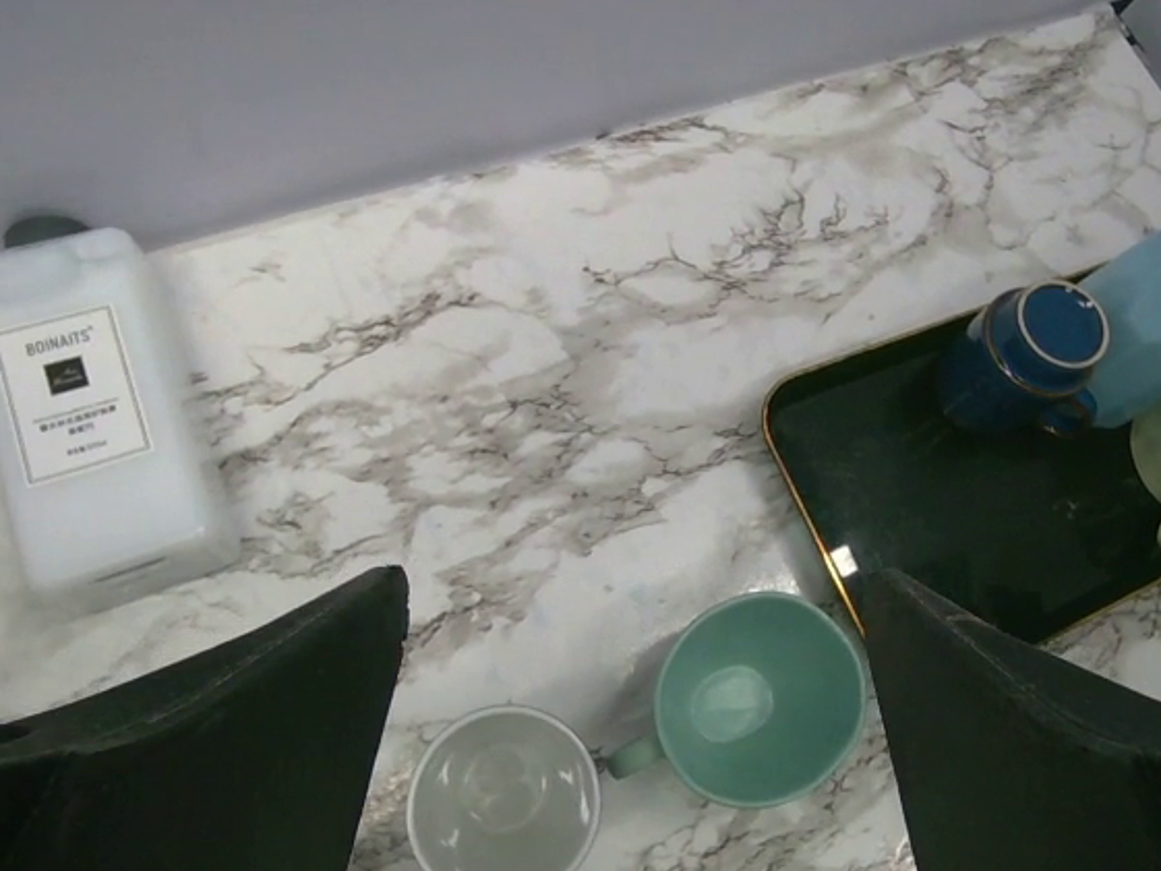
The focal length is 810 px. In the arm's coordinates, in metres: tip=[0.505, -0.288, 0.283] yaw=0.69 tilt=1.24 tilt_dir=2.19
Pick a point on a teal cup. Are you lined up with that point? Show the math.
Teal cup: at (760, 683)
Going straight down, the gripper lands at: (557, 711)
Error right in the image ≈ 0.099 m
Error up in the image ≈ 0.013 m
Image right, in the arm's axes = (cos(yaw), sin(yaw)) = (cos(0.69), sin(0.69)) = (0.771, 0.637)
Image up, in the arm's axes = (-sin(yaw), cos(yaw)) = (-0.637, 0.771)
Move = error right × image right + error up × image up = 0.099 × (0.771, 0.637) + 0.013 × (-0.637, 0.771) = (0.068, 0.073) m
Target = tip + move = (0.505, -0.288) + (0.068, 0.073) = (0.573, -0.215) m
Distance to move = √(0.068² + 0.073²) = 0.100 m
Lined up (within 0.02 m)? 0.100 ≥ 0.02, so no
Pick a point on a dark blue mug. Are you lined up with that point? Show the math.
Dark blue mug: at (1019, 367)
Going straight down, the gripper lands at: (557, 711)
Error right in the image ≈ 0.218 m
Error up in the image ≈ 0.161 m
Image right, in the arm's axes = (cos(yaw), sin(yaw)) = (cos(0.69), sin(0.69)) = (0.771, 0.637)
Image up, in the arm's axes = (-sin(yaw), cos(yaw)) = (-0.637, 0.771)
Move = error right × image right + error up × image up = 0.218 × (0.771, 0.637) + 0.161 × (-0.637, 0.771) = (0.066, 0.263) m
Target = tip + move = (0.505, -0.288) + (0.066, 0.263) = (0.571, -0.025) m
Distance to move = √(0.066² + 0.263²) = 0.271 m
Lined up (within 0.02 m)? 0.271 ≥ 0.02, so no
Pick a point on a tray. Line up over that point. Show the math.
Tray: at (1027, 526)
Going straight down, the gripper lands at: (557, 711)
Error right in the image ≈ 0.259 m
Error up in the image ≈ 0.102 m
Image right, in the arm's axes = (cos(yaw), sin(yaw)) = (cos(0.69), sin(0.69)) = (0.771, 0.637)
Image up, in the arm's axes = (-sin(yaw), cos(yaw)) = (-0.637, 0.771)
Move = error right × image right + error up × image up = 0.259 × (0.771, 0.637) + 0.102 × (-0.637, 0.771) = (0.135, 0.244) m
Target = tip + move = (0.505, -0.288) + (0.135, 0.244) = (0.640, -0.044) m
Distance to move = √(0.135² + 0.244²) = 0.279 m
Lined up before moving (within 0.02 m)? 0.279 ≥ 0.02, so no
